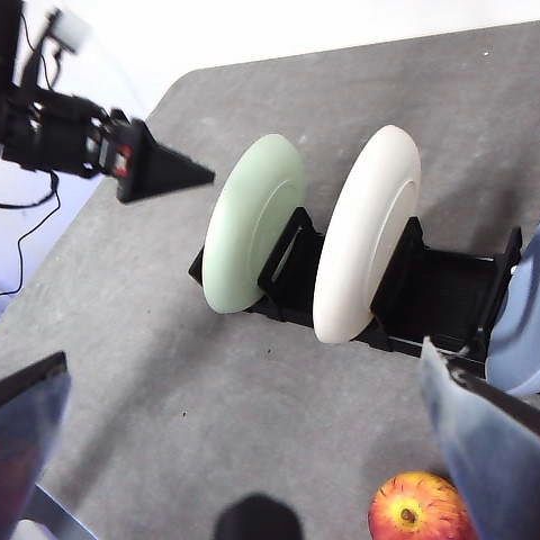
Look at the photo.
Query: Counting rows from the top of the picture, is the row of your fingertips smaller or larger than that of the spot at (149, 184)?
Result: larger
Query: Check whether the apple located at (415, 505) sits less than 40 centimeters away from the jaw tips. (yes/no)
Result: yes
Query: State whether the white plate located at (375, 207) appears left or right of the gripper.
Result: right
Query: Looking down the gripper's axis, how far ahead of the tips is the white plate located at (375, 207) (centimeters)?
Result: ~25.0 centimeters
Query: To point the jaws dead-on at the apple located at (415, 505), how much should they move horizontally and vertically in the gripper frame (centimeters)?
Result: right 11.5 centimeters, down 21.0 centimeters
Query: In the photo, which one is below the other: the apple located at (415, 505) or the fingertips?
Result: the apple located at (415, 505)
